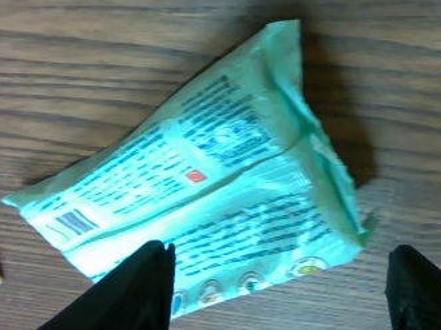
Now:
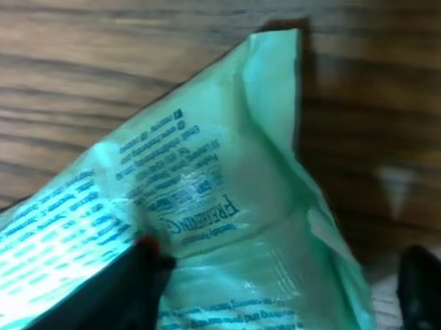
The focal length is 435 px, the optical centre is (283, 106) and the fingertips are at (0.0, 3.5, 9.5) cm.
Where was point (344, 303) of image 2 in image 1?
[336, 193]
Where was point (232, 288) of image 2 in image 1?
[265, 190]
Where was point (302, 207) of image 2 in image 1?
[307, 133]
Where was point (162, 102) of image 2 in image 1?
[210, 70]
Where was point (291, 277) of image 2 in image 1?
[306, 177]
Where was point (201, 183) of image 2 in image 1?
[237, 126]
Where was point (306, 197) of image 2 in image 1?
[309, 126]
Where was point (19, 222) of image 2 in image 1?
[106, 159]
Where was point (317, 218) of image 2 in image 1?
[317, 139]
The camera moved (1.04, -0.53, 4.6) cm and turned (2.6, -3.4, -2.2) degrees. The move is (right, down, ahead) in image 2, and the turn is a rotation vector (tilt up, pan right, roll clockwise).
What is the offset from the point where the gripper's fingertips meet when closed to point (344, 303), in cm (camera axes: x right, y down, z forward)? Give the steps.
Same point in image 1: (336, 193)
Lens distortion: small
Without the rotation = (336, 193) rotated by (-2.6, 3.4, 2.2) degrees = (359, 217)
Disparity in y = 217 - 303 = -86 px
Pixels from centre = 217 - 106 = 111 px
Depth = (focal length × move down - pixels from centre × move ahead) / disparity = (435 × (-0.53) - 111 × 4.6) / (-86) = (-230.55 - 510.6) / (-86) = -741.15 / (-86) = 8.6 cm
Right of the camera = (x - centre x) × depth / focal length = (344 - 283) × 8.6 / 435 = 1.2 cm
Down from the camera = (y - centre y) × depth / focal length = (303 - 106) × 8.6 / 435 = 3.9 cm
From the fingertips = (right, down, depth) - fingertips = (1.2, 3.9, 8.6) - (0.0, 3.5, 9.5) = (1.2, 0.4, -0.9) cm
Between the fingers? yes
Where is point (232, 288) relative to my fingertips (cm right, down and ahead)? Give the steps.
Same point in image 1: (265, 190)
Lens distortion: small
Without the rotation = (265, 190) rotated by (-2.6, 3.4, 2.2) degrees = (287, 210)
Disparity in y = 210 - 288 = -78 px
Pixels from centre = 210 - 106 = 104 px
Depth = (focal length × move down - pixels from centre × move ahead) / disparity = (435 × (-0.53) - 104 × 4.6) / (-78) = (-230.55 - 478.4) / (-78) = -708.95 / (-78) = 9.1 cm
Right of the camera = (x - centre x) × depth / focal length = (232 - 283) × 9.1 / 435 = -1.1 cm
Down from the camera = (y - centre y) × depth / focal length = (288 - 106) × 9.1 / 435 = 3.8 cm
From the fingertips = (right, down, depth) - fingertips = (-1.1, 3.8, 9.1) - (0.0, 3.5, 9.5) = (-1.1, 0.3, -0.4) cm
Between the fingers? yes
